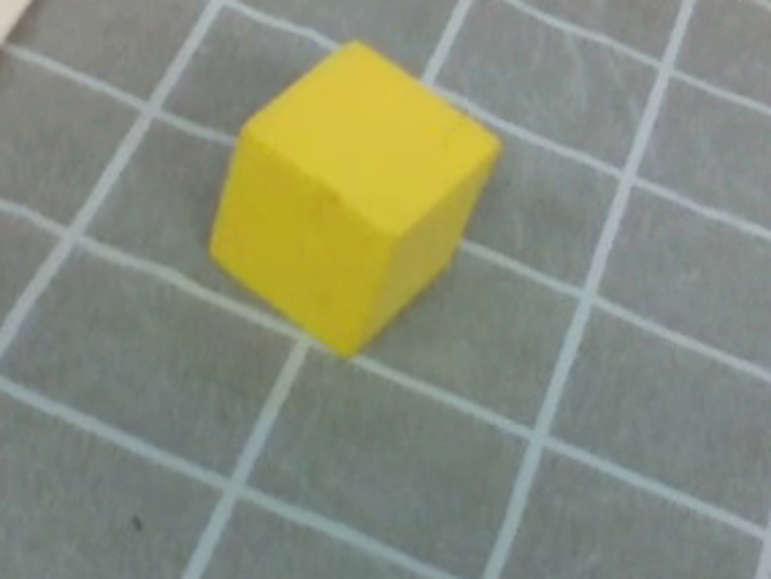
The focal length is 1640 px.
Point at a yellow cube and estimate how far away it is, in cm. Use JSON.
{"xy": [358, 174], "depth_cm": 28.9}
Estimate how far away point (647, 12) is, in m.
0.389
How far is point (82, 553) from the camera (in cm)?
27.6
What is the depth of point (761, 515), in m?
0.317
